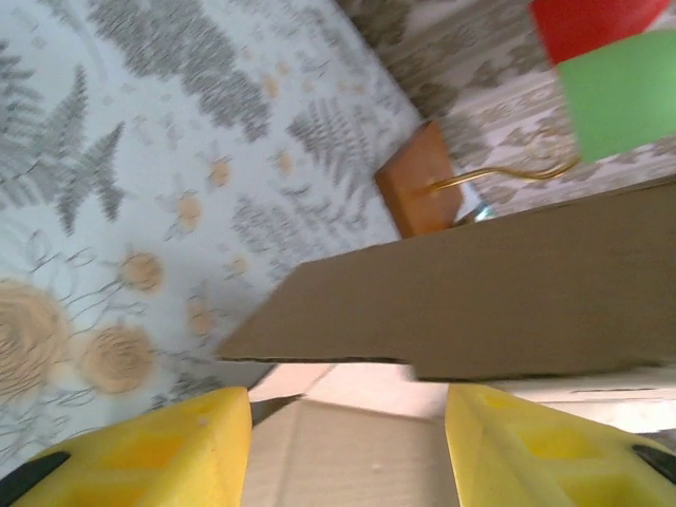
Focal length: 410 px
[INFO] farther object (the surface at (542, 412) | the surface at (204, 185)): the surface at (204, 185)
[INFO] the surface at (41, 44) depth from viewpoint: 0.172 metres
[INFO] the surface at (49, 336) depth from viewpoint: 0.150 metres
